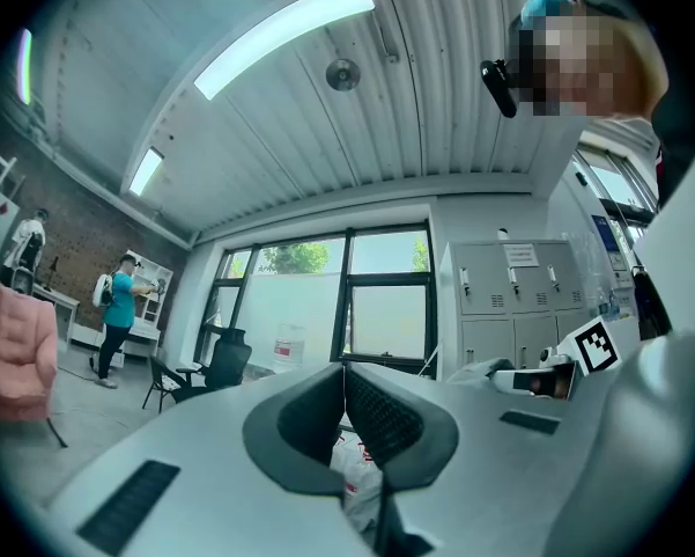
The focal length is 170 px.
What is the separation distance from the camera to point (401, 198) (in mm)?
1932

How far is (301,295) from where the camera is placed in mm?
2357

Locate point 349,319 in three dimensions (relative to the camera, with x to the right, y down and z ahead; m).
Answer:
(0.028, 0.490, 2.077)

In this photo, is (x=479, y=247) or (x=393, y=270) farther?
(x=393, y=270)

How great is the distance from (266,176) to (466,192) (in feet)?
8.180

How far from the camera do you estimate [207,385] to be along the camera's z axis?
1548 mm

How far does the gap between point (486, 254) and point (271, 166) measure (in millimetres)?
2371

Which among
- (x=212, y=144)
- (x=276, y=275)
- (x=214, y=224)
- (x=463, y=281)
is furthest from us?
(x=214, y=224)

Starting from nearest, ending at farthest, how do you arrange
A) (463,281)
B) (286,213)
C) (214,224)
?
(463,281), (286,213), (214,224)

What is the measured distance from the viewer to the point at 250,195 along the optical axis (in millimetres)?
2305

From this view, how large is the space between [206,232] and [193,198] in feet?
3.874

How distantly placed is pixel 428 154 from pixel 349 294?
1.822 meters

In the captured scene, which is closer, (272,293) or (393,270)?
(393,270)

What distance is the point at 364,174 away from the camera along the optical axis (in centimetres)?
192.5

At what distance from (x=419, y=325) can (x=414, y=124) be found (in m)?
2.057

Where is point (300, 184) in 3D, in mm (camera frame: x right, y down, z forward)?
(-628, -1252, 2121)

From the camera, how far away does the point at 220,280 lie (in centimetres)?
308.5

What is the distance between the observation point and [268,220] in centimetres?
253.5

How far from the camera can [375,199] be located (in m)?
2.014

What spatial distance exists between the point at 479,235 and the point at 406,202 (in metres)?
0.881

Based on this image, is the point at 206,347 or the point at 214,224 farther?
the point at 214,224

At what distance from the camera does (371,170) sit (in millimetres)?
1869

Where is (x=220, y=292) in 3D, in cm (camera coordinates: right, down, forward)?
(-261.2, 28.7, 311.7)
